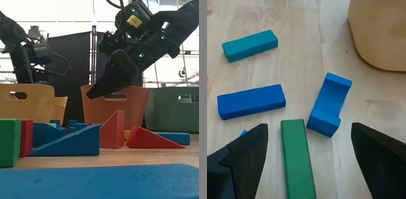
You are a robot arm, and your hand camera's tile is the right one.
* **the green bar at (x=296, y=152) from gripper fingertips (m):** 0.07
